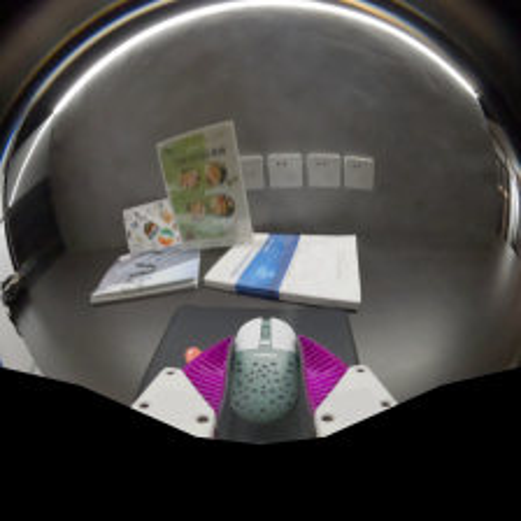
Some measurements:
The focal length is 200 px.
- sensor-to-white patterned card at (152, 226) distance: 564 millimetres
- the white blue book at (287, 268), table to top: 36 millimetres
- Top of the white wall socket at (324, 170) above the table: 235 millimetres
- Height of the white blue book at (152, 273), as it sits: 25 millimetres
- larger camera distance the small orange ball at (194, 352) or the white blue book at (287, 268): The white blue book
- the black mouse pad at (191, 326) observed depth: 311 millimetres
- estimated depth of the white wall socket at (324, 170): 482 millimetres
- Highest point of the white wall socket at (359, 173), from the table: 228 millimetres
